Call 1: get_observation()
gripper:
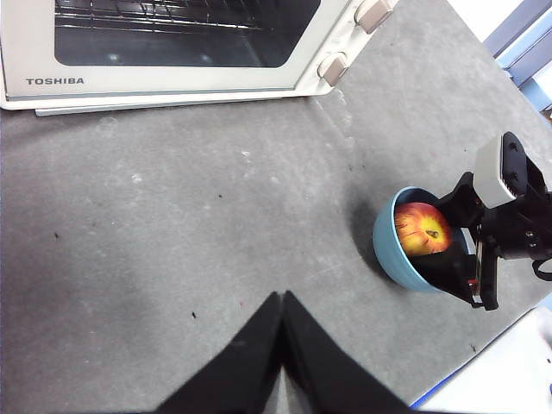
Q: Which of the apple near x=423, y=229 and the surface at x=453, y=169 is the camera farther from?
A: The surface at x=453, y=169
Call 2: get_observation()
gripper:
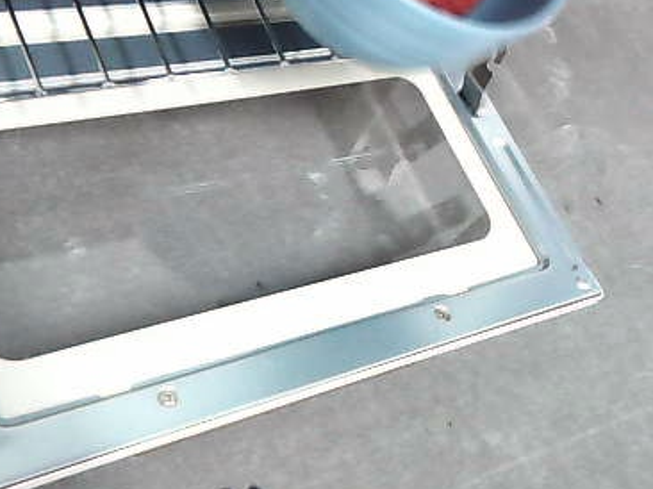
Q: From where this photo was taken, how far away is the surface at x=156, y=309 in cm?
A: Approx. 33.0 cm
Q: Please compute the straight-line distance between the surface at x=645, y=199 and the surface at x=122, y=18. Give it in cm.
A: Approx. 31.4 cm
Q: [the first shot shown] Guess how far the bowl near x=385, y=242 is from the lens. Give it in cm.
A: Approx. 39.4 cm
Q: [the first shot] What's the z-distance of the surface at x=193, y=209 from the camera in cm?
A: Approx. 37.8 cm
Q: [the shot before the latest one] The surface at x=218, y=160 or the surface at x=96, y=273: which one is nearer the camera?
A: The surface at x=96, y=273
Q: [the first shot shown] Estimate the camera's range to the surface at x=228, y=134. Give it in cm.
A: Approx. 44.8 cm
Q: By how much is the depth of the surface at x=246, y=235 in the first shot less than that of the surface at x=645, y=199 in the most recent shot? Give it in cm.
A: 10.1 cm
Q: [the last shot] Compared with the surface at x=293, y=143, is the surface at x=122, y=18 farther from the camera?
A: Nope
